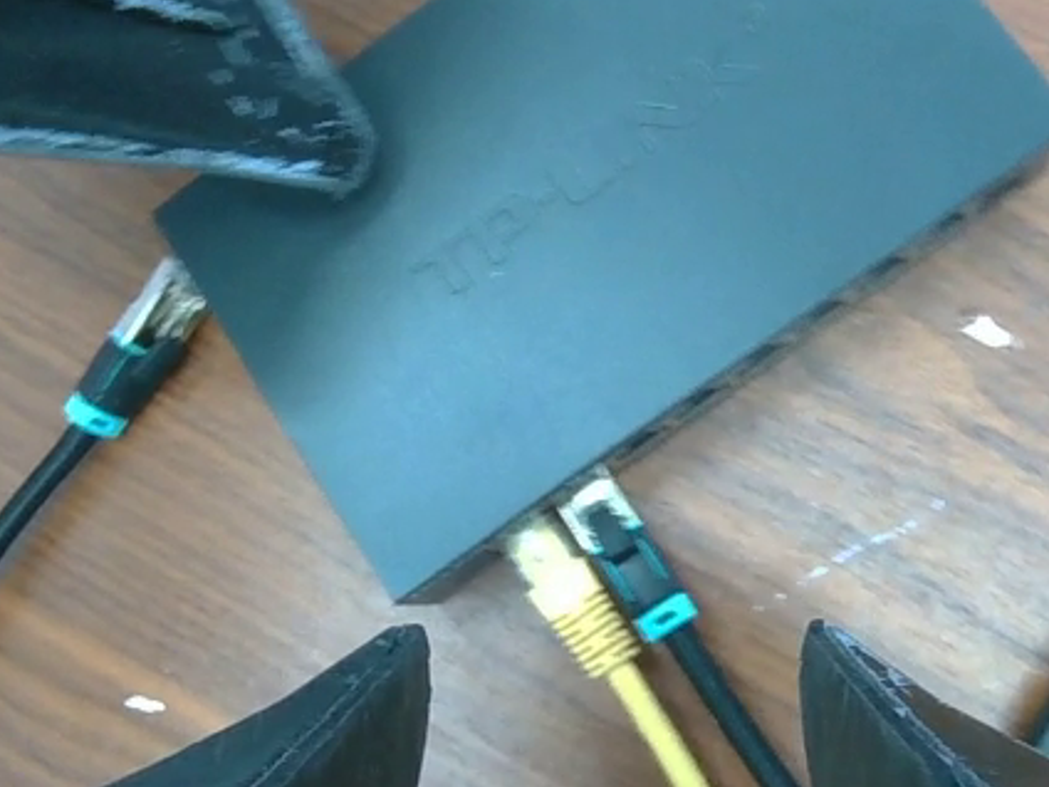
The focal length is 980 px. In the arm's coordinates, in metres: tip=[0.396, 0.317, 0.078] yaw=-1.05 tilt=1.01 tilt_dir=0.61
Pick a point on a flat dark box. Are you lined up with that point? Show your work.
Flat dark box: at (624, 194)
Going straight down, the gripper lands at: (643, 649)
Gap right in the image ≈ -0.001 m
Gap up in the image ≈ 0.088 m
Image right, in the arm's axes = (cos(yaw), sin(yaw)) = (cos(-1.05), sin(-1.05)) = (0.498, -0.867)
Image up, in the arm's axes = (-sin(yaw), cos(yaw)) = (0.867, 0.498)
Move = gap right × image right + gap up × image up = -0.001 × (0.498, -0.867) + 0.088 × (0.867, 0.498) = (0.076, 0.045) m
New position = tip + move = (0.396, 0.317) + (0.076, 0.045) = (0.472, 0.362) m
Distance to move = √(0.076² + 0.045²) = 0.088 m
Lined up (within 0.02 m)? 0.088 ≥ 0.02, so no
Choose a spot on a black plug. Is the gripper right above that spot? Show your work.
Black plug: at (612, 528)
Going straight down, the gripper lands at: (643, 649)
Gap right in the image ≈ -0.006 m
Gap up in the image ≈ 0.024 m
Image right, in the arm's axes = (cos(yaw), sin(yaw)) = (cos(-1.05), sin(-1.05)) = (0.498, -0.867)
Image up, in the arm's axes = (-sin(yaw), cos(yaw)) = (0.867, 0.498)
Move = gap right × image right + gap up × image up = -0.006 × (0.498, -0.867) + 0.024 × (0.867, 0.498) = (0.018, 0.017) m
New position = tip + move = (0.396, 0.317) + (0.018, 0.017) = (0.414, 0.334) m
Distance to move = √(0.018² + 0.017²) = 0.025 m
Lined up (within 0.02 m)? 0.025 ≥ 0.02, so no
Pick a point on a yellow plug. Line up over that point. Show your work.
Yellow plug: at (550, 577)
Going straight down, the gripper lands at: (643, 649)
Gap right in the image ≈ -0.018 m
Gap up in the image ≈ 0.014 m
Image right, in the arm's axes = (cos(yaw), sin(yaw)) = (cos(-1.05), sin(-1.05)) = (0.498, -0.867)
Image up, in the arm's axes = (-sin(yaw), cos(yaw)) = (0.867, 0.498)
Move = gap right × image right + gap up × image up = -0.018 × (0.498, -0.867) + 0.014 × (0.867, 0.498) = (0.003, 0.023) m
New position = tip + move = (0.396, 0.317) + (0.003, 0.023) = (0.399, 0.340) m
Distance to move = √(0.003² + 0.023²) = 0.023 m
Already lined up (within 0.02 m)? 0.023 ≥ 0.02, so no
